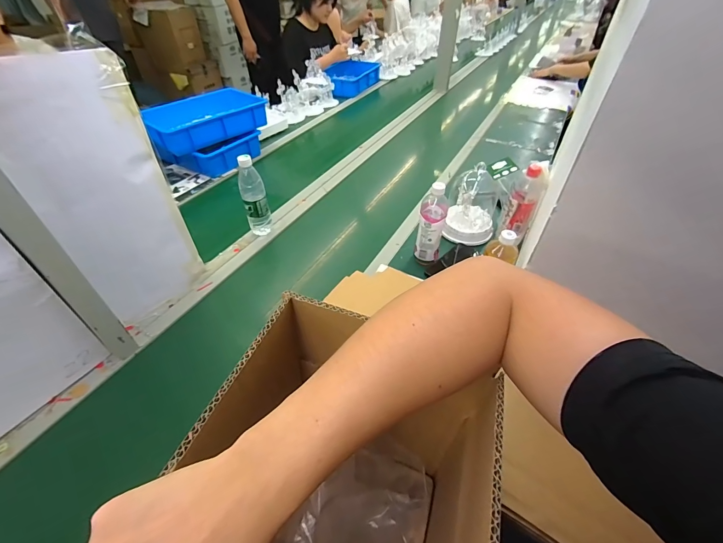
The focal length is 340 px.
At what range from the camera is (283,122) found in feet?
4.986

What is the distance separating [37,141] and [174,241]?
0.943 feet

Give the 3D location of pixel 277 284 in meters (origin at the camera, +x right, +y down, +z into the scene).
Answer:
(-0.253, 0.039, 1.020)

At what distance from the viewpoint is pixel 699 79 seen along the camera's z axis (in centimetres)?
39.1

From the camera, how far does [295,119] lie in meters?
1.672

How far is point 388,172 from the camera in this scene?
5.372ft

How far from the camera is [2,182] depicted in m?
0.451

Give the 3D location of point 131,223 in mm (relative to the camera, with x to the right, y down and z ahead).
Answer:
(-469, -98, 693)

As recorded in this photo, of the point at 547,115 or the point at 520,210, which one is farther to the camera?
the point at 547,115

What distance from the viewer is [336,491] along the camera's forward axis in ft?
1.571

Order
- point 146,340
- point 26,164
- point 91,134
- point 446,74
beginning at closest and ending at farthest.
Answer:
point 26,164 → point 91,134 → point 146,340 → point 446,74

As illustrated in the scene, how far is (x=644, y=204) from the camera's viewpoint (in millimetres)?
483

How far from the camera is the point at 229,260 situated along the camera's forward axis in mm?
930

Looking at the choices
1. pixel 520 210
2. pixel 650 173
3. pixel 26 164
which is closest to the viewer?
pixel 650 173

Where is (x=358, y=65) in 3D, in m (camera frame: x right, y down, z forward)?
(-0.022, -1.294, 2.127)

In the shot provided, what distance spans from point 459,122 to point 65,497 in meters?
2.035

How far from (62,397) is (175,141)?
860 mm

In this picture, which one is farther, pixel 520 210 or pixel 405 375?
pixel 520 210

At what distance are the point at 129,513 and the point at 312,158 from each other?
1913 millimetres

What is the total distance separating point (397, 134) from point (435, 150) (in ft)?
1.196

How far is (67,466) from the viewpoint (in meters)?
0.645

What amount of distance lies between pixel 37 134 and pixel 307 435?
65.8cm

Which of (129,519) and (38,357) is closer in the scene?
(129,519)
